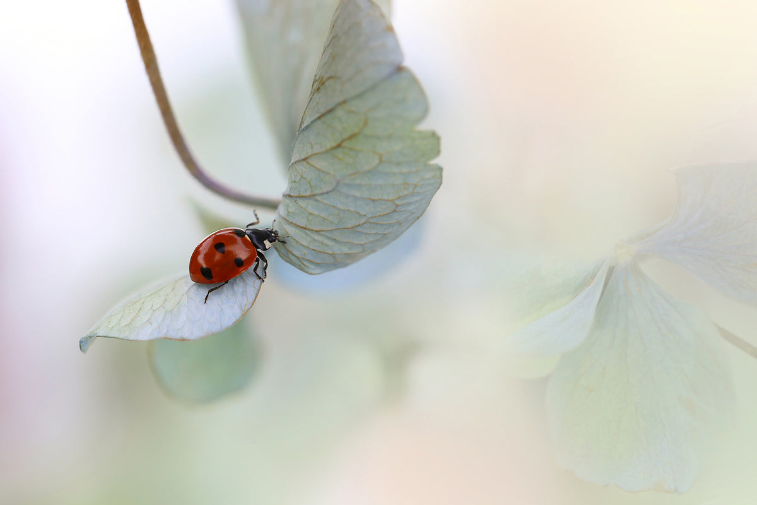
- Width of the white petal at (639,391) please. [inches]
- 0.7 in
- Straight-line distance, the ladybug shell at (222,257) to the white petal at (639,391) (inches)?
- 1.4 in
